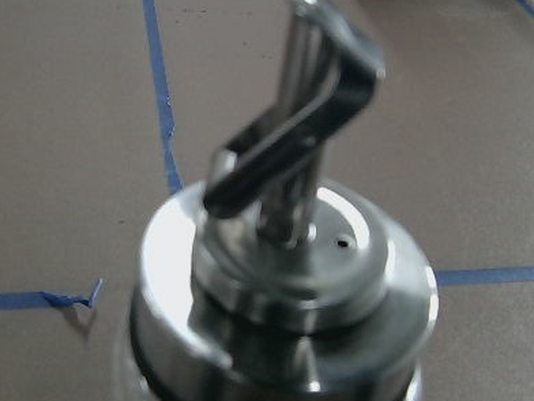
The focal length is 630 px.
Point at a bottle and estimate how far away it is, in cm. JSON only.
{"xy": [282, 307], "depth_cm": 9.8}
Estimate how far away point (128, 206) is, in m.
0.357
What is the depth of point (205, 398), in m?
0.101
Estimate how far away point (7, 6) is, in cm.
52.5
